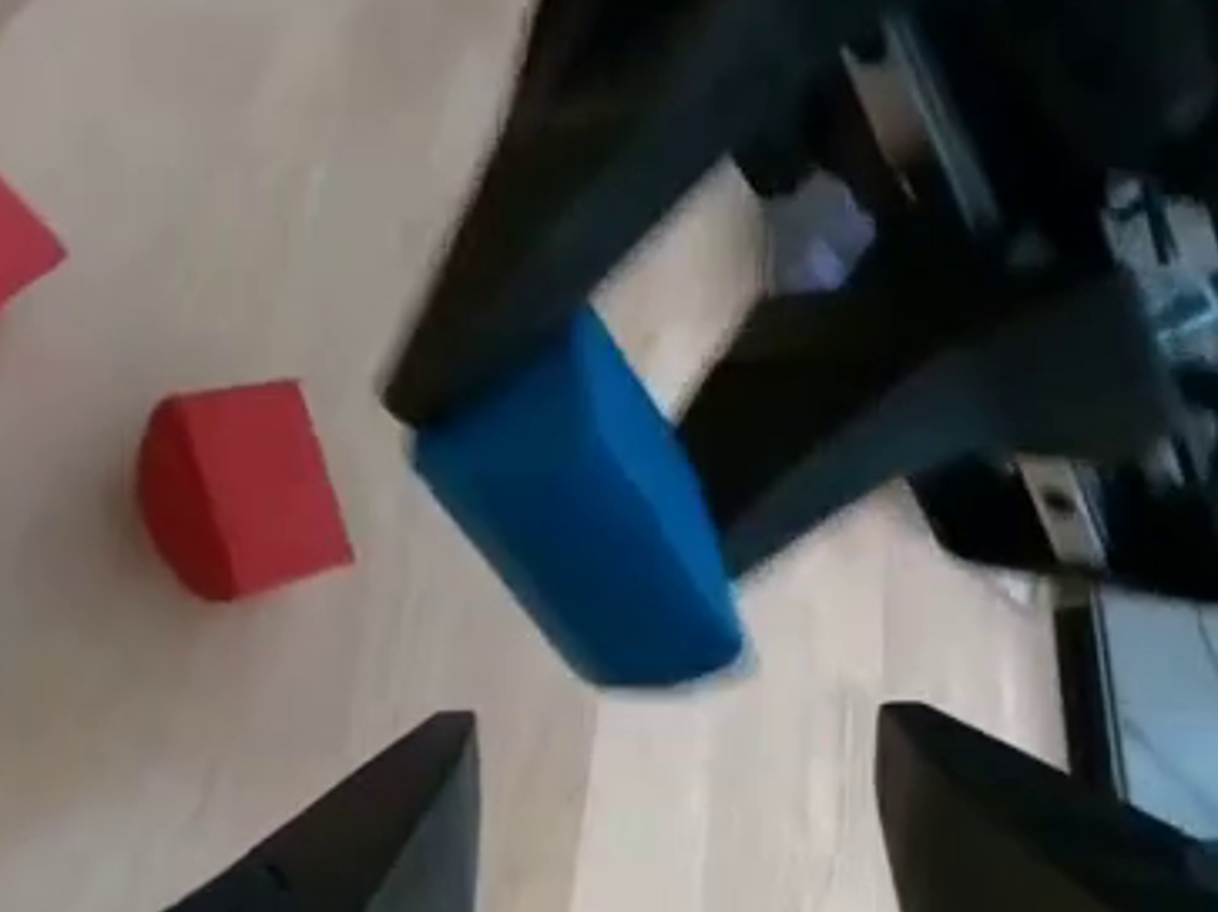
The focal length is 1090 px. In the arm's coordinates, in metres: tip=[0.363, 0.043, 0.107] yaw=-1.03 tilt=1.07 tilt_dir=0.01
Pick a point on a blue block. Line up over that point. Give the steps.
Blue block: at (585, 551)
Where the gripper would land: (155, 905)
Gap right in the picture ≈ -0.020 m (measured parallel to the ground, though from here the point appears right of the landing spot)
Gap up in the picture ≈ 0.012 m
Picture right, in the arm's axes = (cos(yaw), sin(yaw)) = (cos(-1.03), sin(-1.03)) = (0.515, -0.857)
Picture up, in the arm's axes = (-sin(yaw), cos(yaw)) = (0.857, 0.515)
Move = gap right × picture right + gap up × picture up = -0.020 × (0.515, -0.857) + 0.012 × (0.857, 0.515) = (0.000, 0.023) m
Goal = tip + move = (0.363, 0.043) + (0.000, 0.023) = (0.363, 0.066) m
Length of the move = √(0.000² + 0.023²) = 0.023 m
Lined up already (within 0.02 m)? 0.023 ≥ 0.02, so no
